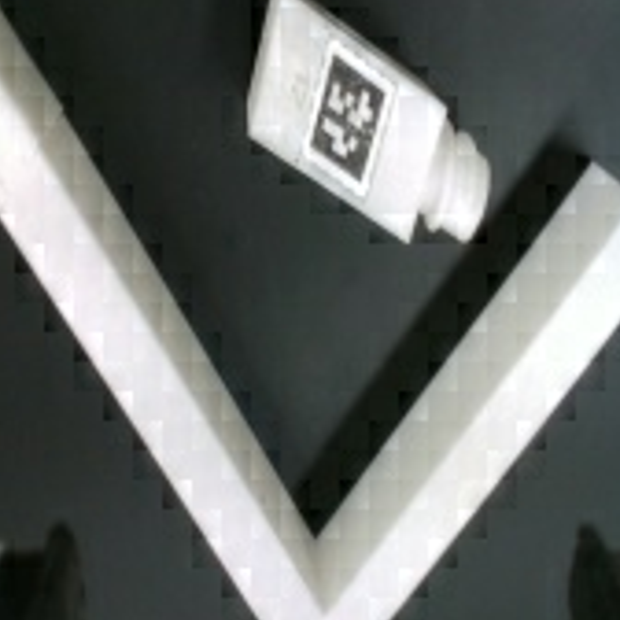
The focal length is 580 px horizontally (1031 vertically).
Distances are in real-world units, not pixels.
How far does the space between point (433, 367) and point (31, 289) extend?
16.9cm

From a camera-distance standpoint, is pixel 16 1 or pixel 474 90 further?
pixel 474 90

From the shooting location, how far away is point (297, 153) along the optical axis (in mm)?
200

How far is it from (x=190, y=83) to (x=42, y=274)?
6.7 cm

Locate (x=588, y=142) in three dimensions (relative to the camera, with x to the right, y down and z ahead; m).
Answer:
(0.115, -0.039, 0.245)

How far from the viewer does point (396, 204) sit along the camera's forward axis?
20.8 centimetres

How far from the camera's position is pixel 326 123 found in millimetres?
200

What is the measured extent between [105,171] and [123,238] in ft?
0.063

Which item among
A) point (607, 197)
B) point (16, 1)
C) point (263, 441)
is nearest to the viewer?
point (16, 1)

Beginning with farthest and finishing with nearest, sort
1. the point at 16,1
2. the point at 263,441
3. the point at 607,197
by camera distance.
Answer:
the point at 263,441
the point at 607,197
the point at 16,1

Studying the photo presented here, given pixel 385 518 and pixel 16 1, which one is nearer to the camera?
pixel 16 1

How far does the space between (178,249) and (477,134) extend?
0.124 metres

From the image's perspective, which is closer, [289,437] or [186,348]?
[186,348]

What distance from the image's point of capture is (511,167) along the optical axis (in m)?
0.243

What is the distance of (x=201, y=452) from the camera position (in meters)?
0.218

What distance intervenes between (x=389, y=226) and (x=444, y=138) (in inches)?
1.12

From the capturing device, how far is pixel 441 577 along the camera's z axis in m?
0.283

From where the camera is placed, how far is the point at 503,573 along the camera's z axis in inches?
11.30

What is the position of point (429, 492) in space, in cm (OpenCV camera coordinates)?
(4.8, 4.1, 23.6)

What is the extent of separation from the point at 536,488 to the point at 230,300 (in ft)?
0.497

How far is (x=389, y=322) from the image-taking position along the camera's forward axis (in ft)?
0.826

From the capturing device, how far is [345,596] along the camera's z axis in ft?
0.795

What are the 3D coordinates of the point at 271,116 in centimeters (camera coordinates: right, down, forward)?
(-1.3, -3.7, 19.6)
